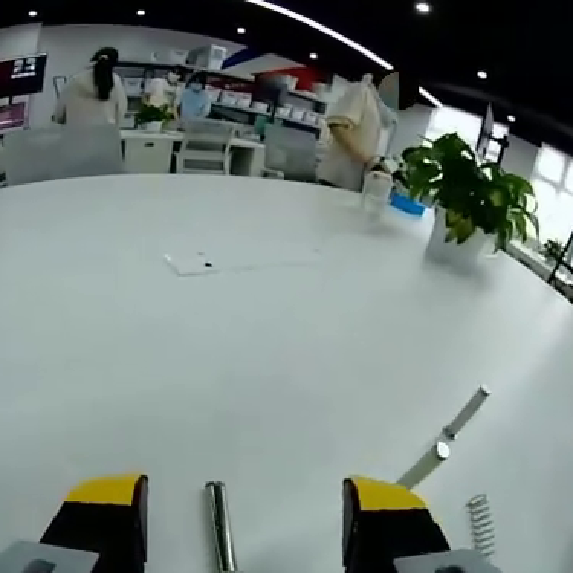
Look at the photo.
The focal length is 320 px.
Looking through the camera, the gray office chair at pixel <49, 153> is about 0.776m away.
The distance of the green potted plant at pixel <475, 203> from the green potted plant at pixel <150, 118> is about 3.257m.
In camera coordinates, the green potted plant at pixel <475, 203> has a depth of 0.565m.
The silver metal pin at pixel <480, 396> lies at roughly 0.213m from the camera.
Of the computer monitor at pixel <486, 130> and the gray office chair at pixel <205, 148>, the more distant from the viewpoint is the gray office chair.
